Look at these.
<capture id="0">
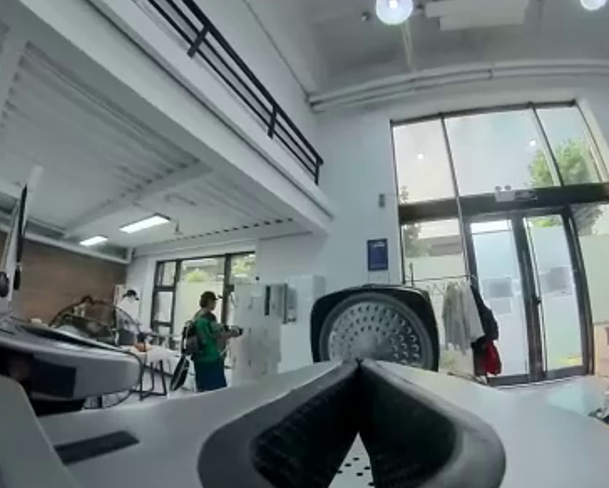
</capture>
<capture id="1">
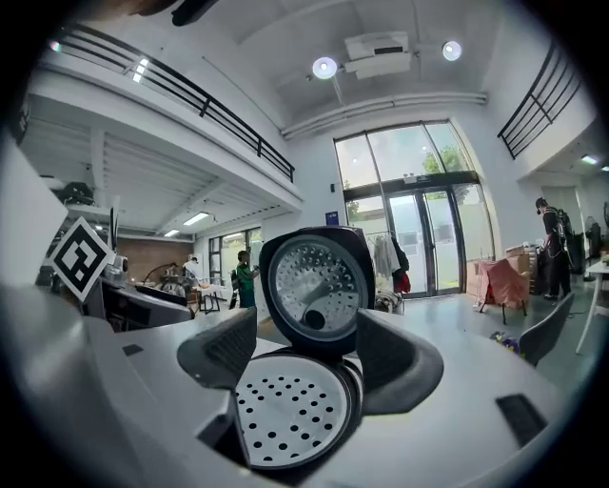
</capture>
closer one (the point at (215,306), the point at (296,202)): The point at (296,202).
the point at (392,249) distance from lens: 7.7 ft.
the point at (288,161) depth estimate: 12.0 ft.
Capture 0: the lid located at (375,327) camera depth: 1.5 ft.
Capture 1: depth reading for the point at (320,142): 11.4 ft.
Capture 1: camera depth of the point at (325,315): 0.9 ft.
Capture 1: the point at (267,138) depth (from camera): 9.8 ft.
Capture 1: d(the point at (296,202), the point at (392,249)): 7.3 ft.
